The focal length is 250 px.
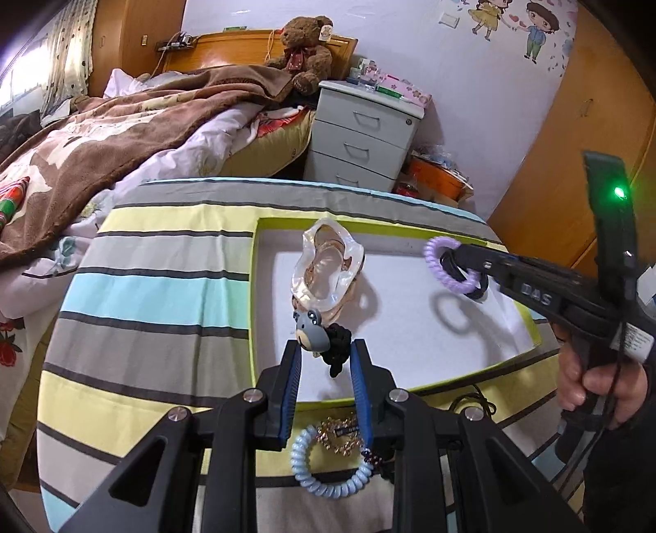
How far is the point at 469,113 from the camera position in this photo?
2.994ft

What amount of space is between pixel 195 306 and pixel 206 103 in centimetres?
72.9

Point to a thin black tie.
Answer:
(476, 404)

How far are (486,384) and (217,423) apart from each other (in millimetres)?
221

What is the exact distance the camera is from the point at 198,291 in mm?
180

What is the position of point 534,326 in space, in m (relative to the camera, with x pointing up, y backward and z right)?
(-0.047, -0.197, 0.224)

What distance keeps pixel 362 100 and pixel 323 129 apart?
197 millimetres

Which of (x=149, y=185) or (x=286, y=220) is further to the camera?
(x=149, y=185)

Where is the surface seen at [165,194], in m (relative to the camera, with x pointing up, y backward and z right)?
(0.105, -0.247, -0.190)

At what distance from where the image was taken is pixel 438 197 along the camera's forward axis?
1065mm

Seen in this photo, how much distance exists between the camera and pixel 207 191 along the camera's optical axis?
0.858 feet

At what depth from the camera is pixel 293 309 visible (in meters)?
0.188

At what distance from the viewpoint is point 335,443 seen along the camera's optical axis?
119 millimetres

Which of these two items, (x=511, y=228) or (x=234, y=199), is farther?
(x=511, y=228)

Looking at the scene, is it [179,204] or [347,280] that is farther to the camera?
[179,204]

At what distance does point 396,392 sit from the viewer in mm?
76

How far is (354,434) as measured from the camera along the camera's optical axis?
12.7 centimetres

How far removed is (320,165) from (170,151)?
67.8 centimetres

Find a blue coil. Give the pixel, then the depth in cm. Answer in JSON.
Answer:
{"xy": [328, 468], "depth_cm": 12.4}
